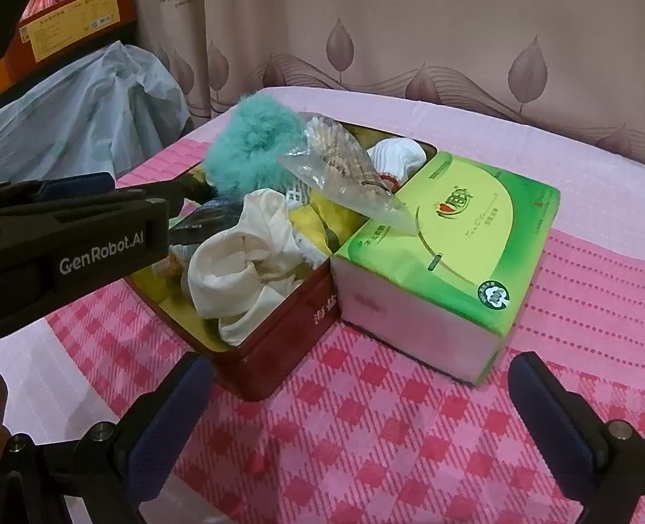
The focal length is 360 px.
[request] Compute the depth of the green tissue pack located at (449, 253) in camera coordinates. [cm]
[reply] 16.4 cm
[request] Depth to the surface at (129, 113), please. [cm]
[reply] 68.1 cm
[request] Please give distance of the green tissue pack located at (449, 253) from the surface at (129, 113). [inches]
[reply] 31.6 in
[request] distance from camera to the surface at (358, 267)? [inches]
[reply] 6.8 in
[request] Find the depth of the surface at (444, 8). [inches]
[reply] 13.3 in
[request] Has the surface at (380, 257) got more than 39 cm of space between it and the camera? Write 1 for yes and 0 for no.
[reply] 0
